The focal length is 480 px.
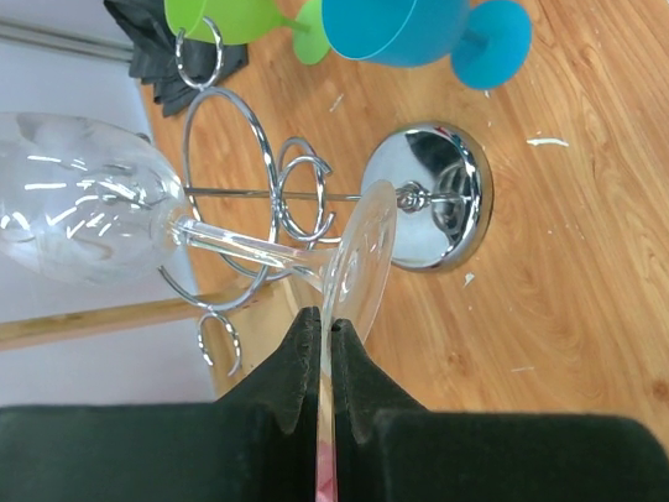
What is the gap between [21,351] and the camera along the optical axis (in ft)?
2.112

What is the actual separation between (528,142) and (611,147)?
6.4 cm

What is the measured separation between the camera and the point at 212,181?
75.8 cm

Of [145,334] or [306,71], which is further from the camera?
[145,334]

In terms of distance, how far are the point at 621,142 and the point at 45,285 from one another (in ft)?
2.408

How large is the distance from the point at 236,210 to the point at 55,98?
412 millimetres

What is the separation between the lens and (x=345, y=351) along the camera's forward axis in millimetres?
109

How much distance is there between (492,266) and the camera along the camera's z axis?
439 mm

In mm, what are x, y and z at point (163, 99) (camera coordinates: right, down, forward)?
(-284, -252, 805)

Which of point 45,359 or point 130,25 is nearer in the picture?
point 45,359

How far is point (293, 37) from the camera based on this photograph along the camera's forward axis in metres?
0.600

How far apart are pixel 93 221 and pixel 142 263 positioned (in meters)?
0.024

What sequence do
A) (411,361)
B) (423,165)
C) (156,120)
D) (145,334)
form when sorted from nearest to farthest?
(423,165), (411,361), (145,334), (156,120)

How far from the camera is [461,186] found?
43.3 centimetres

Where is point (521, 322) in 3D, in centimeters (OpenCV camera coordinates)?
(16.4, 6.3, 42.3)

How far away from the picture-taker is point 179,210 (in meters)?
0.183

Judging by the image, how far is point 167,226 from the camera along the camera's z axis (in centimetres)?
18.0

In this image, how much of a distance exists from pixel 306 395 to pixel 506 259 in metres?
0.380

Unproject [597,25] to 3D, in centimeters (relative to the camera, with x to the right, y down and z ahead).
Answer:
(19.8, -17.0, 36.6)

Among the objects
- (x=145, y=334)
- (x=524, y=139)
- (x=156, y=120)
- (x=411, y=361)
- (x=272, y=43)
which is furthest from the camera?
(x=156, y=120)

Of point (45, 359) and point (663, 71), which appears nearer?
point (663, 71)

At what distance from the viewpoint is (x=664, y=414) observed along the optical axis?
351 mm

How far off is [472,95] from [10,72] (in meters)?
0.773
